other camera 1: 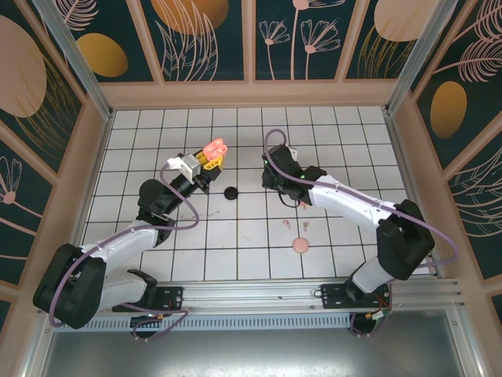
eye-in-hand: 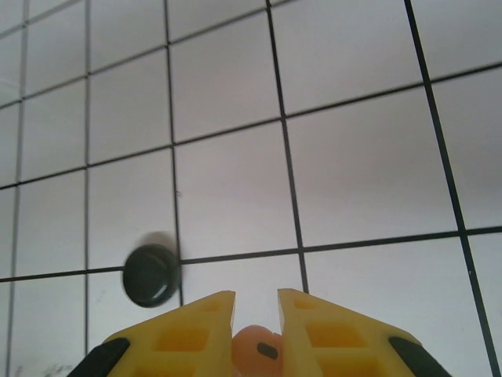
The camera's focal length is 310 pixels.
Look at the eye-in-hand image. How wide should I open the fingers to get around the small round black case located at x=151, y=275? 48 mm
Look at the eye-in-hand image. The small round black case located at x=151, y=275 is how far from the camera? 240 mm
